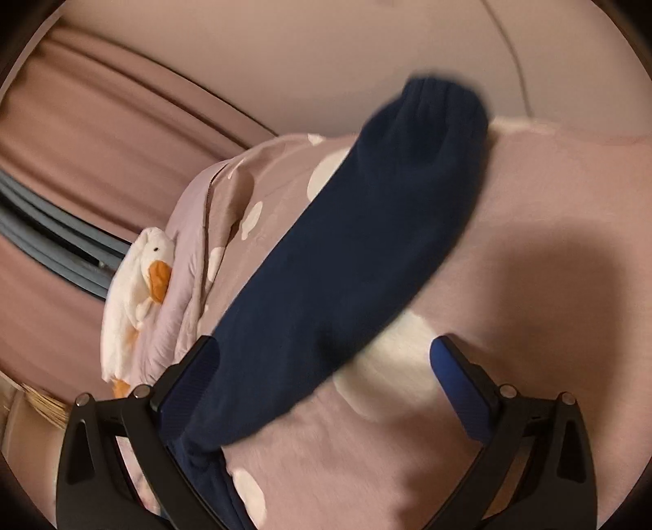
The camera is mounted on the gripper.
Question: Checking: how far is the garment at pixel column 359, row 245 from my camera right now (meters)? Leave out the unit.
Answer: 0.160

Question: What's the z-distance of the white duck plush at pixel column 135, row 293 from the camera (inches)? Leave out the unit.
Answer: 23.4

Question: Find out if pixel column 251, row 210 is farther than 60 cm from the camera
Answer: no

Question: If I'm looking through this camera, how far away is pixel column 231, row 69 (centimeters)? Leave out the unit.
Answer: 73.4

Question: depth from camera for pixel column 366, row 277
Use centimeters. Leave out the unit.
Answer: 14.5

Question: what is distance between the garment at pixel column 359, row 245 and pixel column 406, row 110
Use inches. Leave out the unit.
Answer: 4.3

